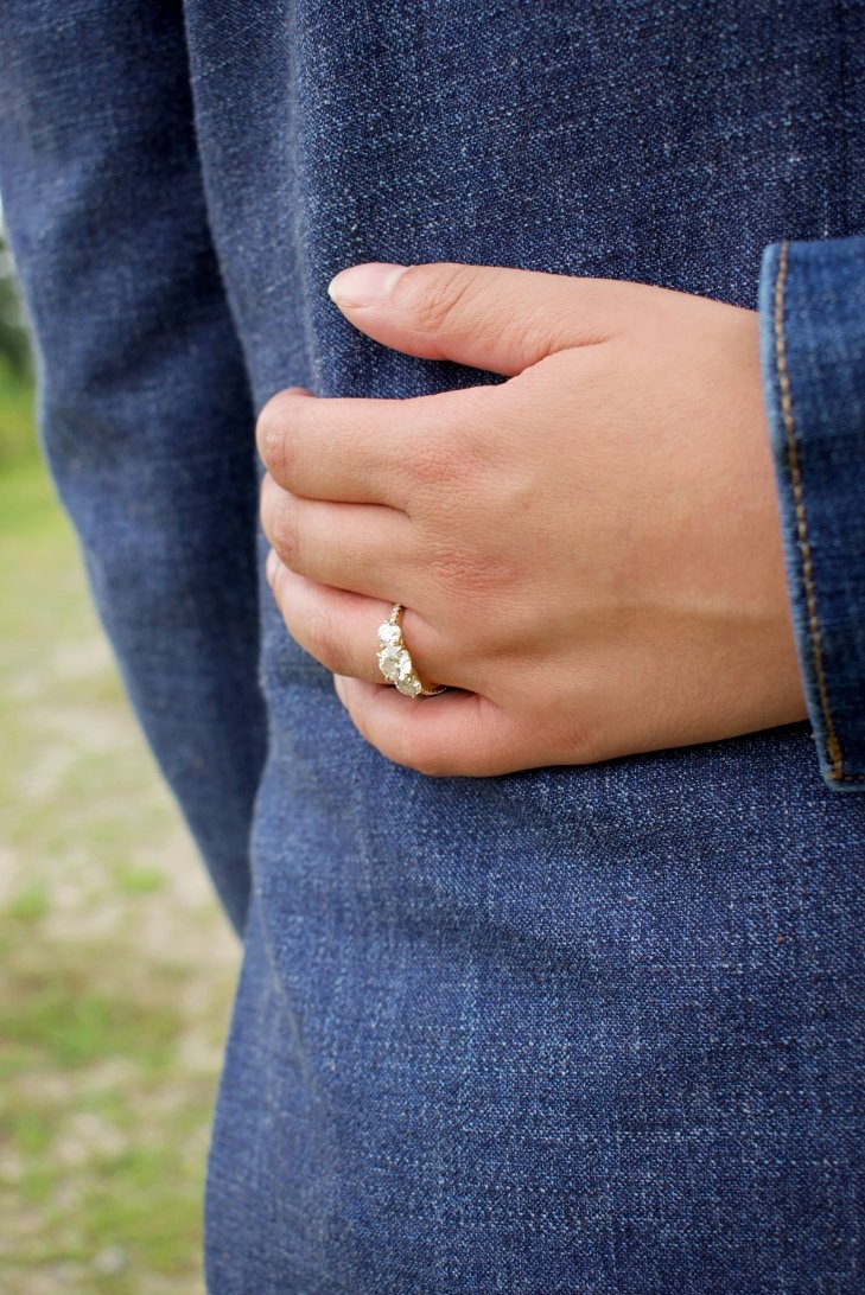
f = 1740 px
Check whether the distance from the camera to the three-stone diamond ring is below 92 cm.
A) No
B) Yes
B
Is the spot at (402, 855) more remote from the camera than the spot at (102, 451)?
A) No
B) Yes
A
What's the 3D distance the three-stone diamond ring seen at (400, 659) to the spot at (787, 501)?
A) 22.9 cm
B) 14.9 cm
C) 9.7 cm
C
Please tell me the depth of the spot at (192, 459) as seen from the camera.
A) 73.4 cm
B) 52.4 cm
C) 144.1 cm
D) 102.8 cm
B
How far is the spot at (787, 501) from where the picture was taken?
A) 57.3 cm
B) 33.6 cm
B
